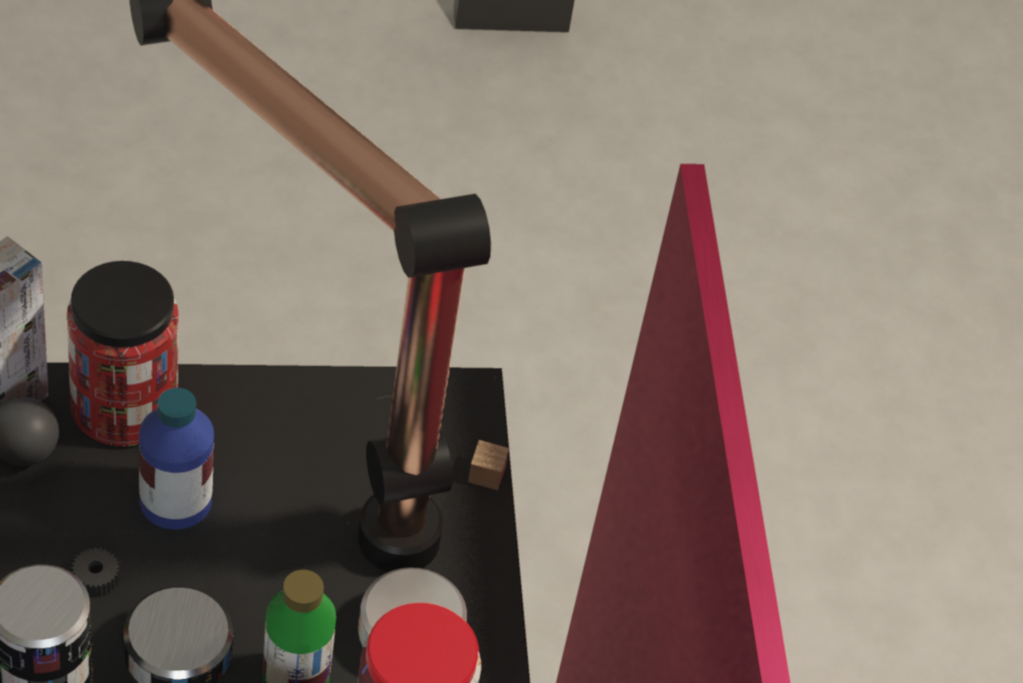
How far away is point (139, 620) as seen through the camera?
193.0cm

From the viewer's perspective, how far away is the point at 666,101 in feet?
11.283

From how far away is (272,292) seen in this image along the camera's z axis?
3.142 m

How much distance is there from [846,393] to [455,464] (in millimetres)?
1144

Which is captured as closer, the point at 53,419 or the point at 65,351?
the point at 53,419

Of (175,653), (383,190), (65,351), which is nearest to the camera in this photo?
(383,190)

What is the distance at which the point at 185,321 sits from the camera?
309.7cm

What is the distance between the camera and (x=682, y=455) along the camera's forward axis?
6.484 feet

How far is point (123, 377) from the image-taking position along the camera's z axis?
1.997 m

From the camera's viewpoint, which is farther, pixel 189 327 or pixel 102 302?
pixel 189 327

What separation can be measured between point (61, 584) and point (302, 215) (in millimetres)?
1420

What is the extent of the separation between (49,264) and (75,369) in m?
1.142

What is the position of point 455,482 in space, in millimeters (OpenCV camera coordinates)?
(-47, 119, 2091)

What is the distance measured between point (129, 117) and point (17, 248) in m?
1.359

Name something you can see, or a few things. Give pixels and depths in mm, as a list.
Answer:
- jar (120, 349): 1976 mm
- gear (99, 565): 1987 mm

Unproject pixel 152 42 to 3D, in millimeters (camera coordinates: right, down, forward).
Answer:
(-282, -235, 1942)

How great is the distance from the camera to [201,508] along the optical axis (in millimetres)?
2024

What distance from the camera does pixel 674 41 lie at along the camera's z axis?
3519mm
